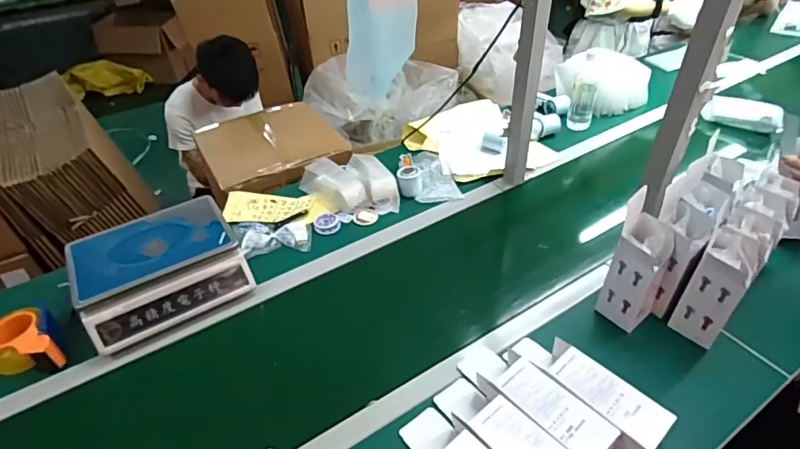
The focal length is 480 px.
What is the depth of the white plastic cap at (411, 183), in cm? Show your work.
Endpoints: (409, 165), (409, 198)
Actual size ≈ 7.9 cm
Apparent size = 198 - 165 = 33 px
Distance from the camera = focal length · actual size / apparent size = 480 · 7.9 / 33 = 114.9 cm
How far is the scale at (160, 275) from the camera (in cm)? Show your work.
Endpoints: (72, 305), (233, 233)
Actual size ≈ 34.1 cm
Apparent size = √((233 - 72)² + (305 - 233)²) = 176 px
Distance from the camera = focal length · actual size / apparent size = 480 · 34.1 / 176 = 93.0 cm
